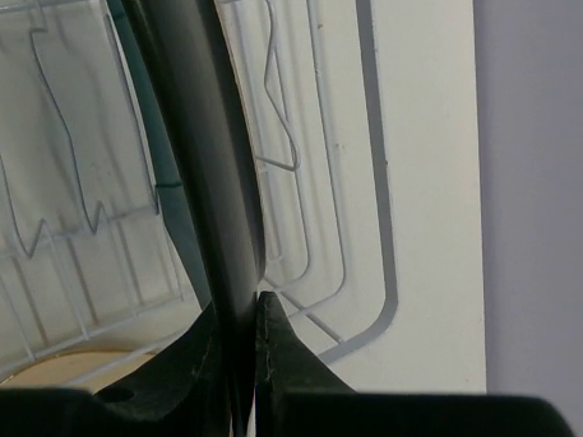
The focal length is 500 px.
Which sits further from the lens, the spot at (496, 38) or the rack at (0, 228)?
spot at (496, 38)
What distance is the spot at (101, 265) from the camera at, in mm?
291
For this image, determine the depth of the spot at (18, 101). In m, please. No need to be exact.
0.25
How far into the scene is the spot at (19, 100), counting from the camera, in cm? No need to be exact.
25
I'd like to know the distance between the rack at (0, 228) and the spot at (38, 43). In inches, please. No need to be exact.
4
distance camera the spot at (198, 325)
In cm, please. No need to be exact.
11
